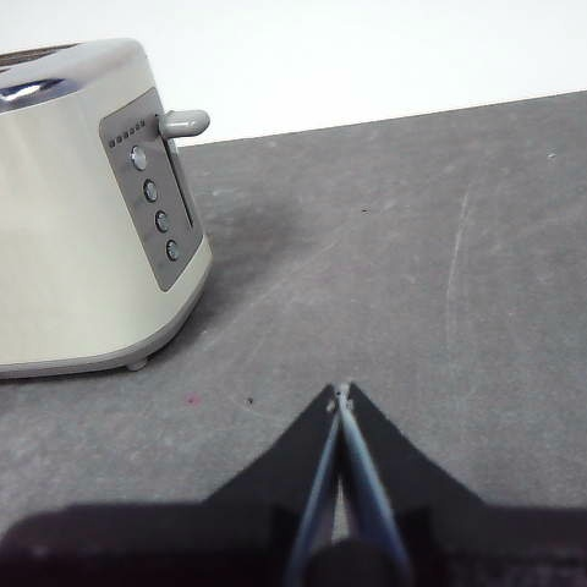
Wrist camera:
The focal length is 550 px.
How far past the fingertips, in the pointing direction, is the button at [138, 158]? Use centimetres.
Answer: 24 centimetres more.
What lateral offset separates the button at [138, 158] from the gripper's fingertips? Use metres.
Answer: Close to 0.12 metres to the left.
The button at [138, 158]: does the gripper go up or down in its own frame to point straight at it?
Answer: Shift up.
